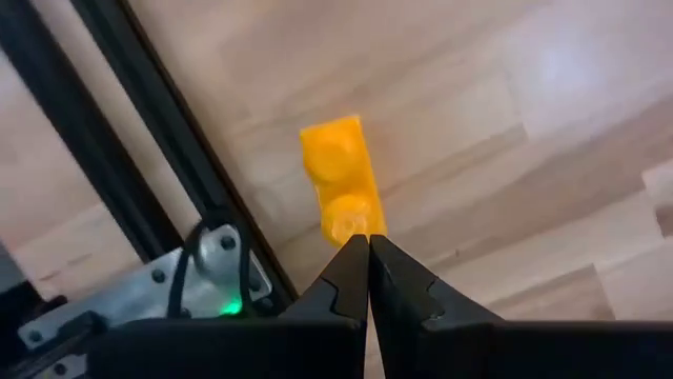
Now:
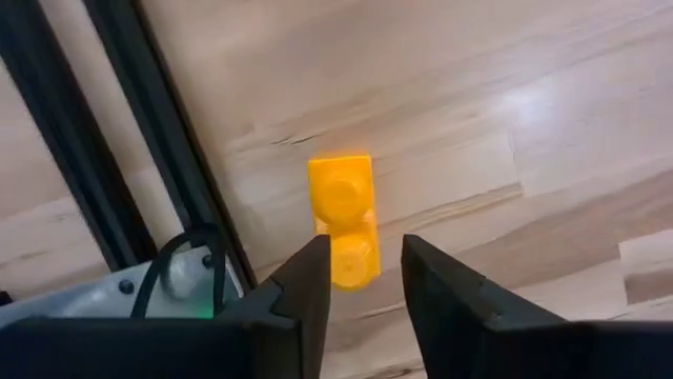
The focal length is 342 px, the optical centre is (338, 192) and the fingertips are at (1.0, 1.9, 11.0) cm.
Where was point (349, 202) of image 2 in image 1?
[340, 162]
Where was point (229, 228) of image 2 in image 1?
[243, 210]
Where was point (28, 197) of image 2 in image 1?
[68, 208]
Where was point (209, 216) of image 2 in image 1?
[221, 200]
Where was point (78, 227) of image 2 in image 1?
[112, 229]
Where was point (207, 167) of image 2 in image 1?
[215, 158]
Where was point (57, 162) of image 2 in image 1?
[85, 173]
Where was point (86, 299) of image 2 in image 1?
[128, 293]
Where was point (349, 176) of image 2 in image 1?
[337, 137]
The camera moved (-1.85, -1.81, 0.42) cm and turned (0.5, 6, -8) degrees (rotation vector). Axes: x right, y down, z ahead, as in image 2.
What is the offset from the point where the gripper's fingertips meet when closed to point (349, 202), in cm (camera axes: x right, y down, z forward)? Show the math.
In image 1: (340, 162)
Lens distortion: small
Corrected for the turn = (340, 162) rotated by (-0.5, -6, 8) degrees = (308, 163)
Parallax in x = 308 - 349 = -41 px
Pixels from centre = 308 - 338 = -30 px
Depth = (focal length × move right - pixels from centre × move ahead) / parallax = (342 × (-1.85) - (-30) × 0.42) / (-41) = (-632.7 - (-12.6)) / (-41) = -620.1 / (-41) = 15.1 cm
Right of the camera = (x - centre x) × depth / focal length = (349 - 338) × 15.1 / 342 = 0.5 cm
Down from the camera = (y - centre y) × depth / focal length = (202 - 192) × 15.1 / 342 = 0.4 cm
Offset = (right, down, depth) - fingertips = (0.5, 0.4, 15.1) - (1.0, 1.9, 11.0) = (-0.5, -1.5, 4.1) cm
Would the fingertips close on that exact spot? no
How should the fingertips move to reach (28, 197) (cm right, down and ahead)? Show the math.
In image 1: (68, 208)
Lens distortion: small
Corrected for the turn = (68, 208) rotated by (-0.5, -6, 8) degrees = (5, 169)
Parallax in y = 169 - 197 = -28 px
Pixels from centre = 169 - 192 = -23 px
Depth = (focal length × move down - pixels from centre × move ahead) / parallax = (342 × (-1.81) - (-23) × 0.42) / (-28) = (-619.02 - (-9.66)) / (-28) = -609.36 / (-28) = 21.8 cm
Right of the camera ≈ -20.0 cm
Down from the camera ≈ 0.3 cm
Offset = (right, down, depth) - fingertips = (-20.0, 0.3, 21.8) - (1.0, 1.9, 11.0) = (-21.0, -1.6, 10.8) cm
Would the fingertips close on that exact spot? no
